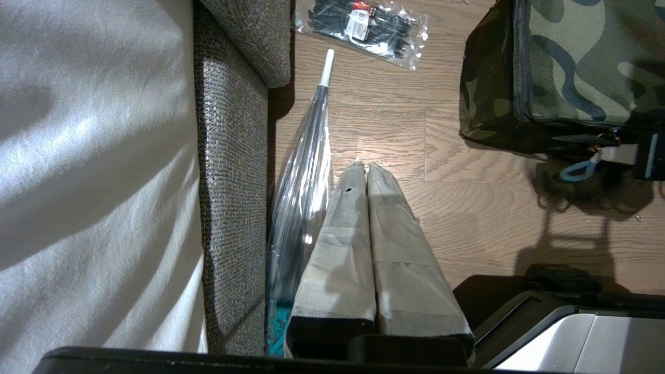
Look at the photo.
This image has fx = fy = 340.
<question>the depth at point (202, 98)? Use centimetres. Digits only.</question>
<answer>28.6</answer>
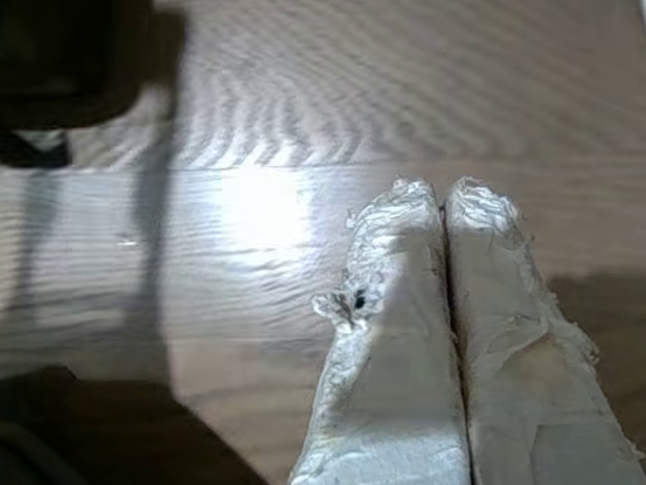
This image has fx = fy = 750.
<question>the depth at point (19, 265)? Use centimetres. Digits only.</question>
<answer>61.2</answer>
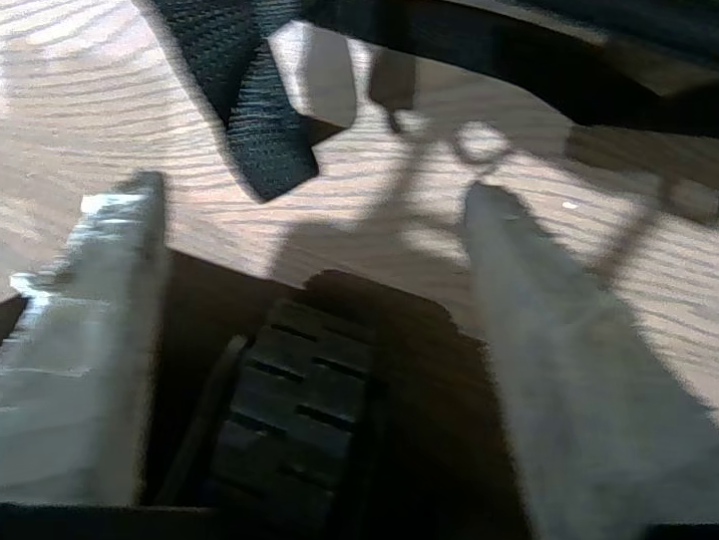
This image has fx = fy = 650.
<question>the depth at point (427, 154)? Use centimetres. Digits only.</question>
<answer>30.6</answer>
